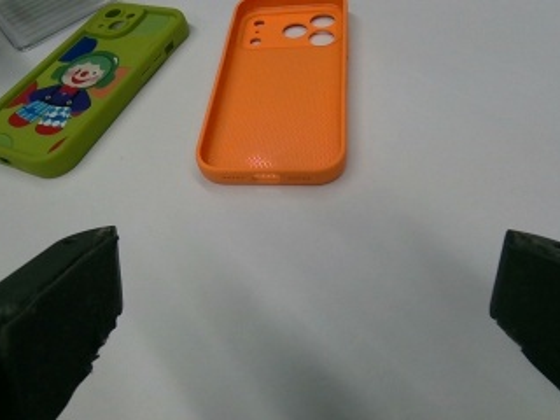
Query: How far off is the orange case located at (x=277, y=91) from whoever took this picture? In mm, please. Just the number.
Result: 218
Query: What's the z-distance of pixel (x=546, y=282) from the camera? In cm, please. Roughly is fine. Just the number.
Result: 8
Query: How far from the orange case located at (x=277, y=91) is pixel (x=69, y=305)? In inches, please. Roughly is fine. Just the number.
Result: 7
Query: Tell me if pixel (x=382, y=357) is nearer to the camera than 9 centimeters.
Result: No
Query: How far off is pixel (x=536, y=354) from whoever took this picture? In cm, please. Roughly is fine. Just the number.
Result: 8
